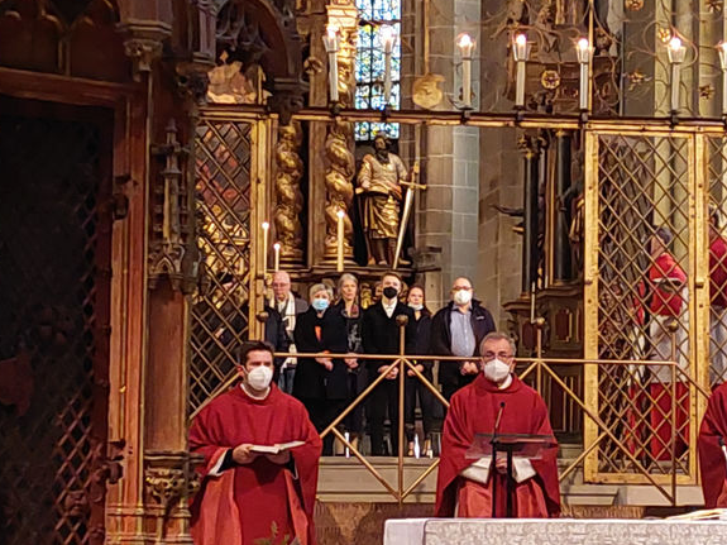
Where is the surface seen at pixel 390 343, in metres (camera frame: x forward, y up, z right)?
(16.17, -0.58, 0.22)

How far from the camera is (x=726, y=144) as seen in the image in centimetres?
1652

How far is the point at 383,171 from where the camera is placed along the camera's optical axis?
2159 cm

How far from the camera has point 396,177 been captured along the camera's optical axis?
71.2 ft

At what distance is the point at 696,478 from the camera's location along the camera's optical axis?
14329mm

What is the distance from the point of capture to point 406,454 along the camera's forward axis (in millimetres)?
16738

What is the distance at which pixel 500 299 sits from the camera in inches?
887

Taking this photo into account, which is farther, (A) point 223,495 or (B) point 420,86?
(B) point 420,86

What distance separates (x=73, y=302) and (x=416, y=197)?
1635cm

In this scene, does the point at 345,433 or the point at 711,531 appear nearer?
the point at 711,531

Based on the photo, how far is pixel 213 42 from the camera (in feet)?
21.9

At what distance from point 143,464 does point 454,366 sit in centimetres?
976

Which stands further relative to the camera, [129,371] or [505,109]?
[505,109]

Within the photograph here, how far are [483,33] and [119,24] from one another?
1702 cm

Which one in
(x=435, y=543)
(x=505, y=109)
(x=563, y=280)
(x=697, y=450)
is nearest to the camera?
(x=435, y=543)

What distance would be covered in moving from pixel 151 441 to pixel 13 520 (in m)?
0.51

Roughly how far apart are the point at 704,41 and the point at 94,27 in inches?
453

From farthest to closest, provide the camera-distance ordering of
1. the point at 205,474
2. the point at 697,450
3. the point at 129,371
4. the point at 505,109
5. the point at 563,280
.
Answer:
the point at 505,109 → the point at 563,280 → the point at 697,450 → the point at 205,474 → the point at 129,371

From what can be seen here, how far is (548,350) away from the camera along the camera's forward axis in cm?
1790

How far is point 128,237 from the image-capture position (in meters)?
6.53

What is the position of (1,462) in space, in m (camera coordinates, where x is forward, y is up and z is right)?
(6.49, -0.62, -1.18)

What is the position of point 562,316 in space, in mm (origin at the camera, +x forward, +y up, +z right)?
(17834, -399, 1789)

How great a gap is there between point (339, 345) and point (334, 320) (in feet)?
0.84
